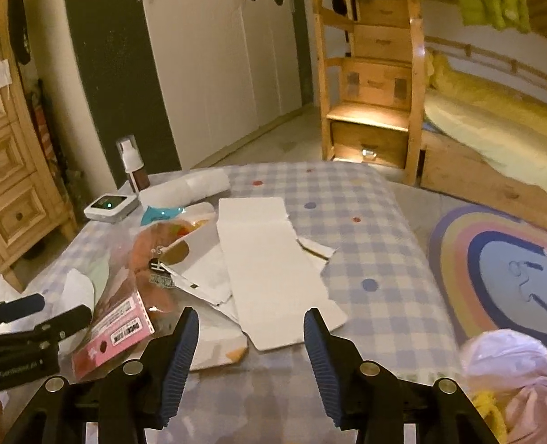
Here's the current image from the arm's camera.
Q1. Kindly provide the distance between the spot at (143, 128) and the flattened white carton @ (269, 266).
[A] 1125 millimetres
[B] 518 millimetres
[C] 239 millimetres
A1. [A] 1125 millimetres

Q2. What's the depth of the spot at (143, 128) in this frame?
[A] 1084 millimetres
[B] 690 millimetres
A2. [A] 1084 millimetres

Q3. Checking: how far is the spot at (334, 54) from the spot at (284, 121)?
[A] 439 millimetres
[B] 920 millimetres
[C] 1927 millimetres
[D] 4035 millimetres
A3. [B] 920 millimetres

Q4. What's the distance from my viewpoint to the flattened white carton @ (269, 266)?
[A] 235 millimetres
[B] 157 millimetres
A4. [A] 235 millimetres

